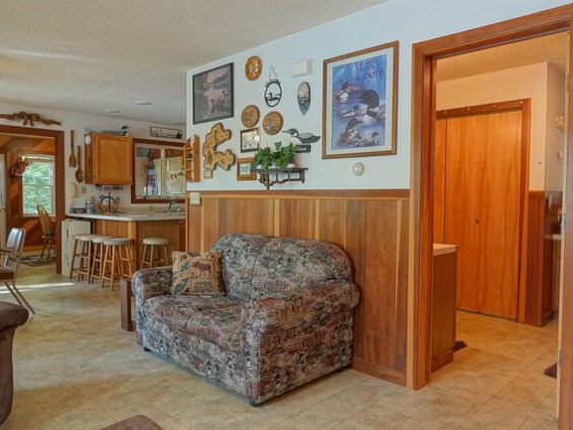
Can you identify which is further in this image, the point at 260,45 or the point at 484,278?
the point at 484,278

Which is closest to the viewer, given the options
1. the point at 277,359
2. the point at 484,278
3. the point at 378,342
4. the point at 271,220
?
the point at 277,359

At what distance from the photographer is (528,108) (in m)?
4.11

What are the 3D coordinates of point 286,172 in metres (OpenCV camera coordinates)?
(0.00, -0.33, 3.39)

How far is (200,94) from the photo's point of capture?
4.34 m

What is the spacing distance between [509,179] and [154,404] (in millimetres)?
3689

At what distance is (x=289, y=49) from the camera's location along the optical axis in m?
3.47

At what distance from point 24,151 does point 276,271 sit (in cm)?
824

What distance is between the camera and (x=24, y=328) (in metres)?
3.91

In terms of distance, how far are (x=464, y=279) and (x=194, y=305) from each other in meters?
2.94

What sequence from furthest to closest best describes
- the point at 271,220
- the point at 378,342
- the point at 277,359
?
1. the point at 271,220
2. the point at 378,342
3. the point at 277,359

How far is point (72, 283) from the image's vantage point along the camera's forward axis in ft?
19.5

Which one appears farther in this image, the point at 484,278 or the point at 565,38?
the point at 484,278

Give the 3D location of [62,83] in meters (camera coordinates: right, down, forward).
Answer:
(-2.54, -1.50, 4.97)

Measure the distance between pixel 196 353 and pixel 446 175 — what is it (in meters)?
3.27

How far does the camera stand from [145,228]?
5.81m

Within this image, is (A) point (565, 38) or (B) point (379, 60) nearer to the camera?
(B) point (379, 60)

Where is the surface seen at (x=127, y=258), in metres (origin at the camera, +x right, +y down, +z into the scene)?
(-2.06, 0.56, 5.68)

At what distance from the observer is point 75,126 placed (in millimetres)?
6718

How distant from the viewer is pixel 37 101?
5.93 meters

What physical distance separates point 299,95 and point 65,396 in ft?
8.44

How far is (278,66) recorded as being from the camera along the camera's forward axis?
356 cm

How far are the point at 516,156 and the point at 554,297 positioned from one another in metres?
1.44
